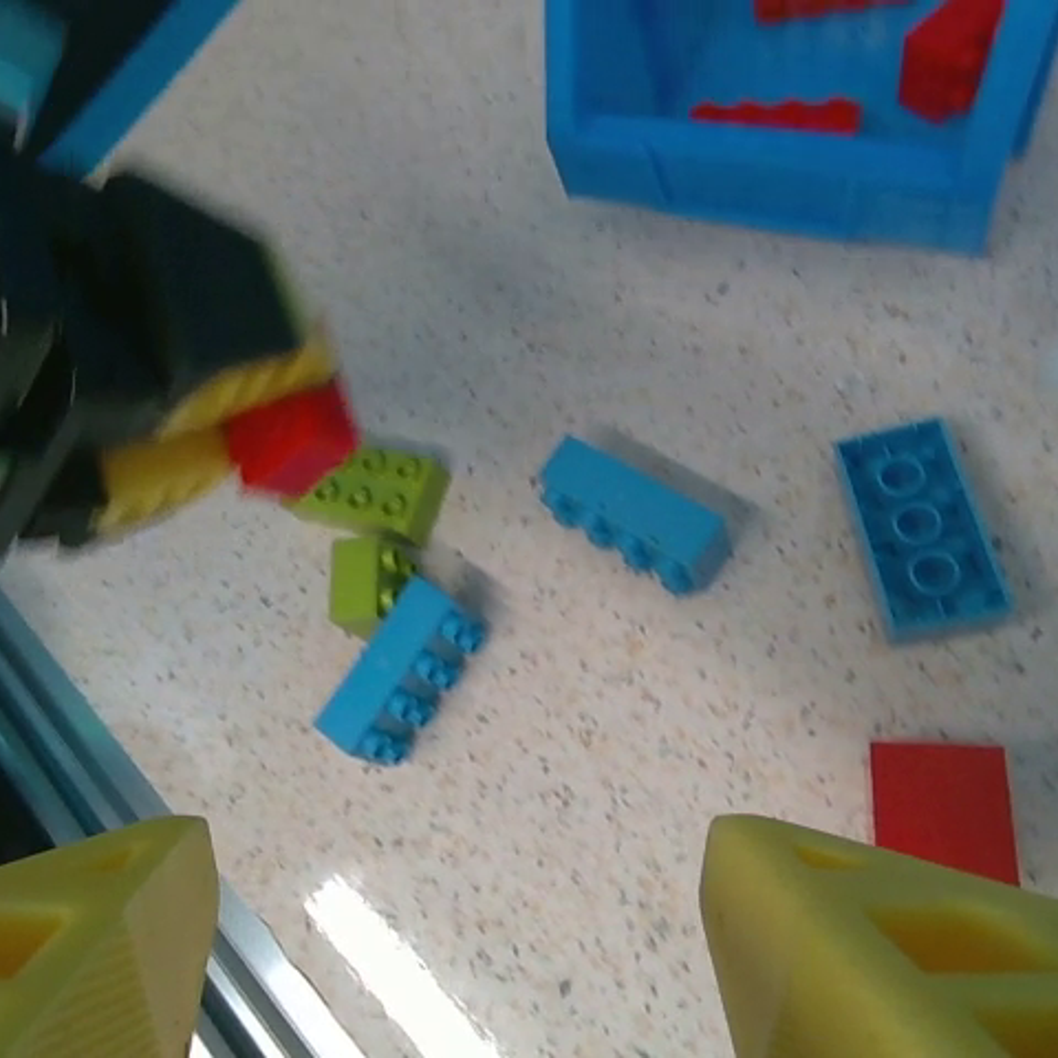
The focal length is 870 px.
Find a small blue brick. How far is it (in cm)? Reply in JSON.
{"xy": [397, 666], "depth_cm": 29.3}
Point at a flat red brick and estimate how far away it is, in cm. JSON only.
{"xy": [942, 805], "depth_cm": 22.0}
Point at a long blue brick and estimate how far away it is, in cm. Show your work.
Position in the image: (629, 512)
Edge pixels: (611, 550), (654, 478)
Size in pixels = sqrt((654 - 611)^2 + (550 - 478)^2) = 84 px
Real size: about 2.7 cm
Depth = focal length * real size / size in pixels = 870 * 2.7 / 84 = 28.0 cm
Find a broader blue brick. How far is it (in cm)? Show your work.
Position in the image: (926, 530)
Edge pixels: (892, 427), (953, 632)
Size in pixels = sqrt((953 - 892)^2 + (632 - 427)^2) = 214 px
Real size: about 6.6 cm
Depth = focal length * real size / size in pixels = 870 * 6.6 / 214 = 26.8 cm
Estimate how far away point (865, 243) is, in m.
0.32
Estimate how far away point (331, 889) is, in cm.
30.7
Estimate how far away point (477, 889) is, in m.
0.29
